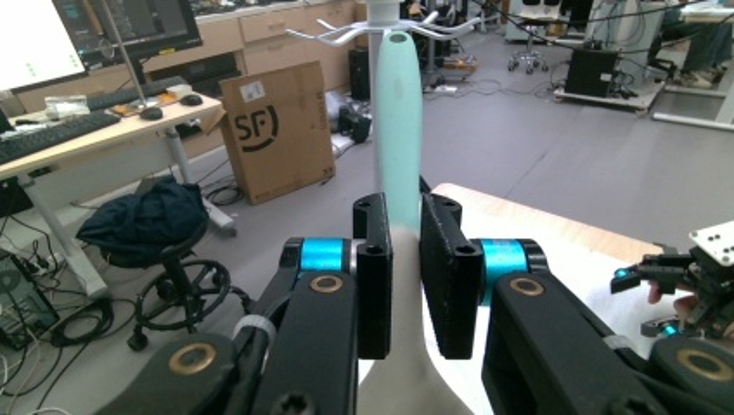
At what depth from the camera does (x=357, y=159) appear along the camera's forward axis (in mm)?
2401

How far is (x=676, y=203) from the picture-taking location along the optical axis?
183.7 cm

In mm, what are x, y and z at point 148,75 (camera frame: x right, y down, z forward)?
(-1245, -754, 2119)

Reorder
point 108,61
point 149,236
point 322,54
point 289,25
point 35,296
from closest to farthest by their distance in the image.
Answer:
point 149,236 → point 35,296 → point 108,61 → point 289,25 → point 322,54

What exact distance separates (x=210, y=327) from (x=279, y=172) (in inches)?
36.61

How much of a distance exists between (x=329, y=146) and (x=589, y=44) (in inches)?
87.63

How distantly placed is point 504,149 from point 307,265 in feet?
8.31

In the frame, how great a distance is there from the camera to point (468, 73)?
3.83 m

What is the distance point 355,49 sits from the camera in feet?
10.39

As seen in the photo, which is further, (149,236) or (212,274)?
(212,274)

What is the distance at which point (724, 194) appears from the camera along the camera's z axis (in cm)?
187.9

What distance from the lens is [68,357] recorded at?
1272 mm

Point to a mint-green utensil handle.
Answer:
(399, 121)

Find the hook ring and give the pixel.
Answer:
[373, 23]

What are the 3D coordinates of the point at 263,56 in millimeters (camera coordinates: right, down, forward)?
(-744, -1093, 2697)

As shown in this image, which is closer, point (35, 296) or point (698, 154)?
point (35, 296)

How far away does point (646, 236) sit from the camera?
165.1 centimetres

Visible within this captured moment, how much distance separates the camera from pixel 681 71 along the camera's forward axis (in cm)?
331.4

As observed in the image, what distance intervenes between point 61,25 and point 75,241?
92.6 centimetres
